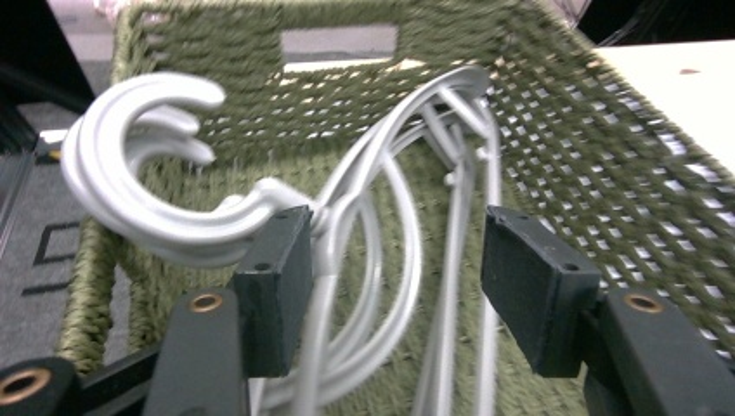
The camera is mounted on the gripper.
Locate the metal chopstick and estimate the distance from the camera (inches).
No metal chopstick in view, so I can't say.
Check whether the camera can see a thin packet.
No.
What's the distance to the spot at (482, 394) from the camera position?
7.7 inches.
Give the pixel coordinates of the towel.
I'd need a view that shows the towel, and this one doesn't.
